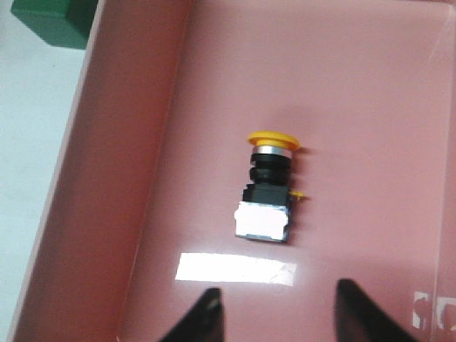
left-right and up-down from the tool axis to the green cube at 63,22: left: 0.167 m / up: 0.081 m
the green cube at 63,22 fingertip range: 0.316 m
